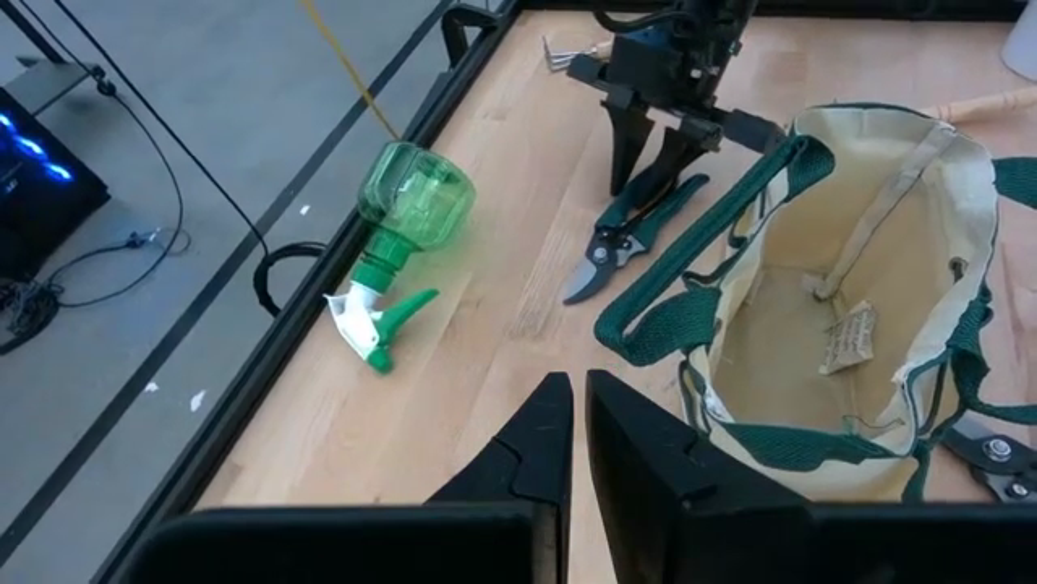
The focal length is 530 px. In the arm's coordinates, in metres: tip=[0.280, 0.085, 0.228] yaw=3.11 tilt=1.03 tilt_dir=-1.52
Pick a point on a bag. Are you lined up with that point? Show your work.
Bag: pixel (830, 323)
Spot straight below the gripper: below the picture
Offset right in the picture ≈ 0.171 m
Offset up in the picture ≈ 0.156 m
Picture right, in the arm's axes = (cos(yaw), sin(yaw)) = (cos(3.11), sin(3.11)) = (-1.000, 0.032)
Picture up, in the arm's axes = (-sin(yaw), cos(yaw)) = (-0.032, -1.000)
Move = offset right * picture right + offset up * picture up = 0.171 * (-1.000, 0.032) + 0.156 * (-0.032, -1.000) = (-0.176, -0.151) m
New position = tip + move = (0.280, 0.085) + (-0.176, -0.151) = (0.104, -0.066) m
Length of the move = sqrt((-0.176)^2 + (-0.151)^2) = 0.232 m
Lined up (within 0.02 m)? 0.232 >= 0.02, so no
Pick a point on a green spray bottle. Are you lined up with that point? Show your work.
Green spray bottle: pixel (415, 192)
Spot straight below the gripper: below the picture
Offset right in the picture ≈ -0.118 m
Offset up in the picture ≈ 0.266 m
Picture right, in the arm's axes = (cos(yaw), sin(yaw)) = (cos(3.11), sin(3.11)) = (-1.000, 0.032)
Picture up, in the arm's axes = (-sin(yaw), cos(yaw)) = (-0.032, -1.000)
Move = offset right * picture right + offset up * picture up = -0.118 * (-1.000, 0.032) + 0.266 * (-0.032, -1.000) = (0.109, -0.270) m
New position = tip + move = (0.280, 0.085) + (0.109, -0.270) = (0.389, -0.185) m
Length of the move = sqrt(0.109^2 + (-0.270)^2) = 0.291 m
Lined up (within 0.02 m)? 0.291 >= 0.02, so no
